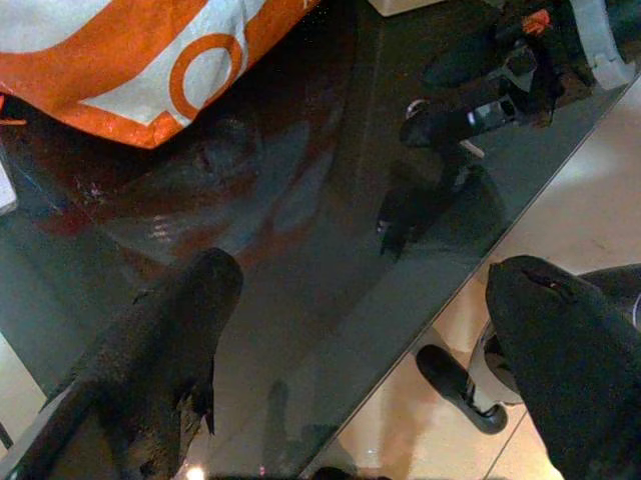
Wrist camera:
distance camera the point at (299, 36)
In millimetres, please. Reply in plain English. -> Somewhere near 308 millimeters.
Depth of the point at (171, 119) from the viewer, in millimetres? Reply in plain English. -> Somewhere near 263 millimeters.
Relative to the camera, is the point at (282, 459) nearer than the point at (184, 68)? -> yes
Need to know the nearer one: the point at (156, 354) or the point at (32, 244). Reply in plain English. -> The point at (156, 354), it seems.
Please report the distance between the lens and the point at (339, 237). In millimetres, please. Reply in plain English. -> 237 millimeters or so.
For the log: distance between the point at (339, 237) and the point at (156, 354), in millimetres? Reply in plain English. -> 178 millimeters or so.
